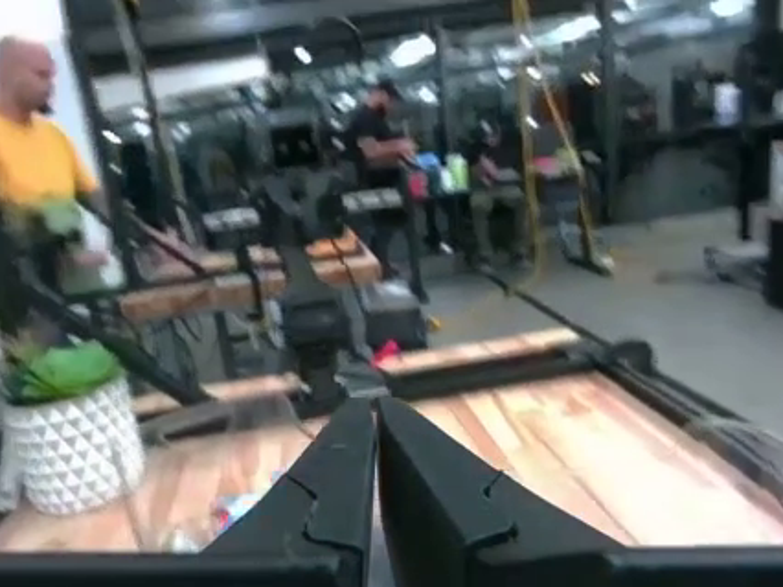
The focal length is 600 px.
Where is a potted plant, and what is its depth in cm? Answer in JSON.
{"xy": [67, 422], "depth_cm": 60.4}
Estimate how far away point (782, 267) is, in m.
3.156
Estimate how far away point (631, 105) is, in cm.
459.7
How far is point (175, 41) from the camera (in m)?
4.151
